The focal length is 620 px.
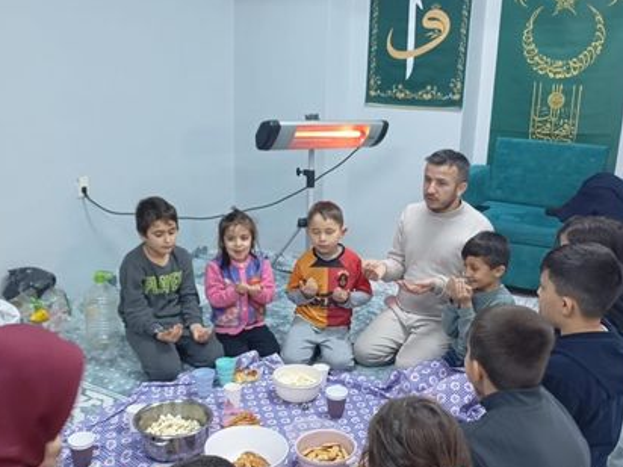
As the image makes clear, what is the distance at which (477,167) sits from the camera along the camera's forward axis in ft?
10.5

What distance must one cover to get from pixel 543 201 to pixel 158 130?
1.96m

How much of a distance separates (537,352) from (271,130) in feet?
5.54

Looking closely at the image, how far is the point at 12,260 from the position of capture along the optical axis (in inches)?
93.6

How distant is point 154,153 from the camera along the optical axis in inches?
119

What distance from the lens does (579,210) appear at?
2.57m

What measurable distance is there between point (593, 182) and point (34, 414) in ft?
7.71

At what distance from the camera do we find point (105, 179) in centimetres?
275

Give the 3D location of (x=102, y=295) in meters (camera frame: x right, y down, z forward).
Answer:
(-0.92, 0.27, 2.70)

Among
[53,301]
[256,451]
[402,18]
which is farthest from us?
[402,18]

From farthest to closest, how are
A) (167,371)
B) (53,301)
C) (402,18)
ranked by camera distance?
(402,18)
(53,301)
(167,371)

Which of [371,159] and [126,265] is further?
[371,159]

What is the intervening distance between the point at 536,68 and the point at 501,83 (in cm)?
19

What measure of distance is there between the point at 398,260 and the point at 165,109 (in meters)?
1.43

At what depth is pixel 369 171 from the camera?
3.34 metres

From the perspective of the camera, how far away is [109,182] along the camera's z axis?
2772 mm

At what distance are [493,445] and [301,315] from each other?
4.21 ft

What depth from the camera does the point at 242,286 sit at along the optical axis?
2.19 meters

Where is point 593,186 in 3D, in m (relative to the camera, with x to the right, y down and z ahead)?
(1.13, -0.19, 2.51)

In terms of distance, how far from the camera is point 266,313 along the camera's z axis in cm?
270

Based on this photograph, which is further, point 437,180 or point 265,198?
point 265,198

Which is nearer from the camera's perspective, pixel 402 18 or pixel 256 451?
pixel 256 451

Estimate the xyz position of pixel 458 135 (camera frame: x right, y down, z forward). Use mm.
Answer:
(744, -496, 3166)
